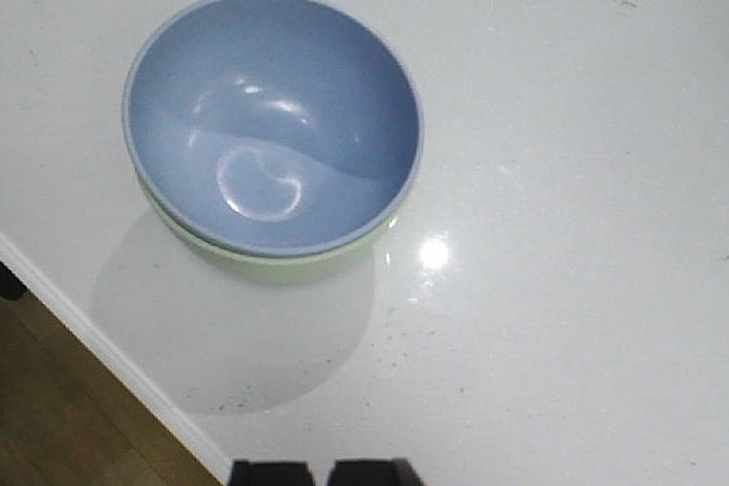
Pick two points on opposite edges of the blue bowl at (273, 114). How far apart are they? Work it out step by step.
Real size ≈ 13.6 cm
Edges: (125, 129), (419, 129)
Size in pixels = 419 − 125 = 294 px
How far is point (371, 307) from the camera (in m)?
0.365
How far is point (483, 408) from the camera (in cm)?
34.4
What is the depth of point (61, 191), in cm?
38.5
